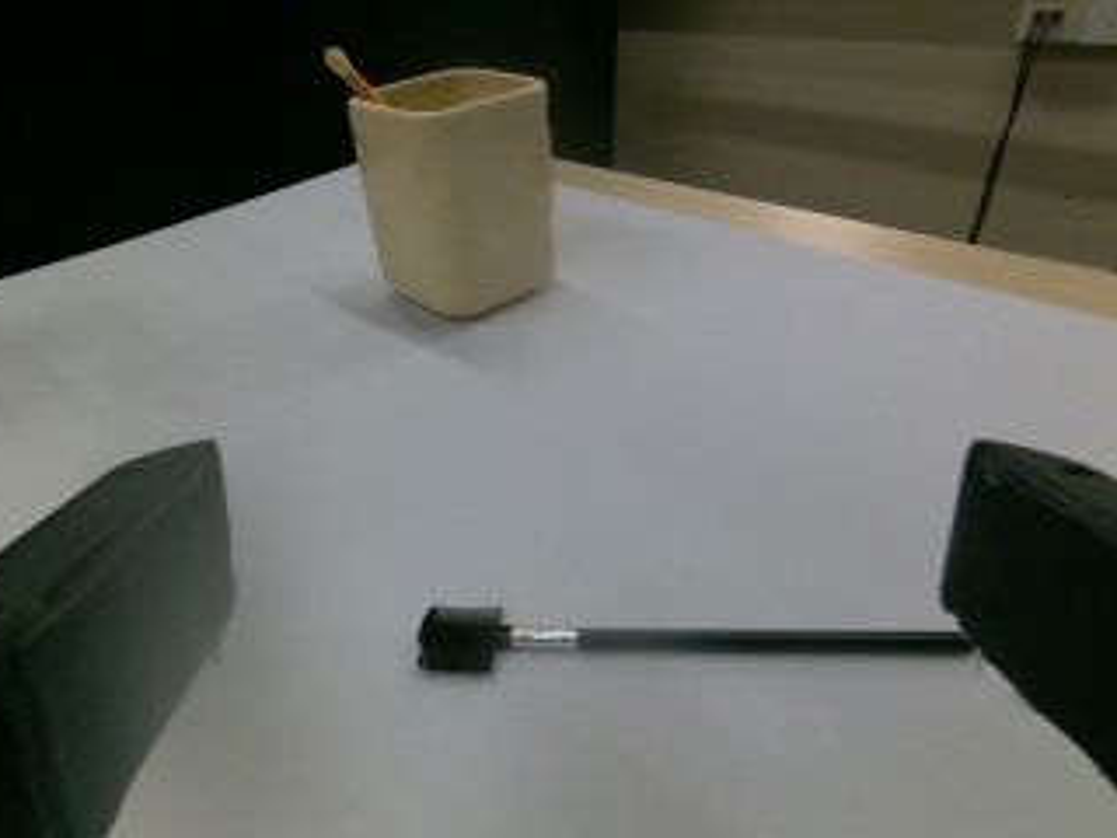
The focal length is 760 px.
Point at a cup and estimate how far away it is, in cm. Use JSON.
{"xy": [455, 141], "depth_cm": 35.2}
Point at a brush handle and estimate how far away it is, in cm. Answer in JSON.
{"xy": [595, 637], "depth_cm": 22.7}
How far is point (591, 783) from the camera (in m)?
0.193
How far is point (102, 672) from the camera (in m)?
0.066
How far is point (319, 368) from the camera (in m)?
0.384
